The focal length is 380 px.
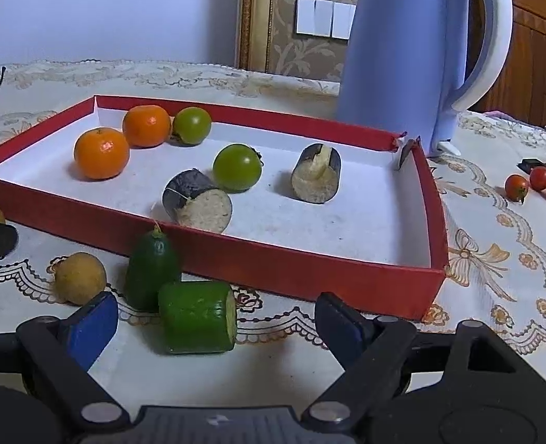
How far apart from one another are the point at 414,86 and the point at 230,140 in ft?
0.643

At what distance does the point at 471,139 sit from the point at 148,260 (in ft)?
1.559

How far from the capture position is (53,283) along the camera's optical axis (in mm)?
185

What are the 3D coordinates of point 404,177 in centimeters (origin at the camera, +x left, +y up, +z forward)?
(-11.3, 3.7, 31.9)

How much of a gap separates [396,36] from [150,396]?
37.1 centimetres

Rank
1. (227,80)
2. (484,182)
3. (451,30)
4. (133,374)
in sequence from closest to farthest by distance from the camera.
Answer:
(133,374) → (451,30) → (484,182) → (227,80)

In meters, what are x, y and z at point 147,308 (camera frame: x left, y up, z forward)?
(0.061, -0.043, 0.181)

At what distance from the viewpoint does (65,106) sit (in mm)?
419

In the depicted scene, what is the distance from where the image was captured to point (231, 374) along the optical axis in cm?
16.1

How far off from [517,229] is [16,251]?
38.0 cm

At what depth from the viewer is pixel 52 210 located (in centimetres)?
20.3

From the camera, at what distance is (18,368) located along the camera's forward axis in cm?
7.5

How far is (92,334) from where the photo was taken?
10.1cm

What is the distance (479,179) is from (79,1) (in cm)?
99.1

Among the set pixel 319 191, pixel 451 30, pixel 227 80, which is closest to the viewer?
pixel 319 191

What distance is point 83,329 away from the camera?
9.6 centimetres

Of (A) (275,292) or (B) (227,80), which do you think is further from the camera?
(B) (227,80)

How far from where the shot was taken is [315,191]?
0.276 m

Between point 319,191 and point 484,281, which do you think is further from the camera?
point 319,191

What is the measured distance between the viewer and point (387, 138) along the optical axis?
1.102 ft

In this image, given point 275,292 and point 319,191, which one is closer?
point 275,292

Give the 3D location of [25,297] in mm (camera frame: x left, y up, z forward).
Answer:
(129, -42, 173)

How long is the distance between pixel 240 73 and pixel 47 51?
0.639 m
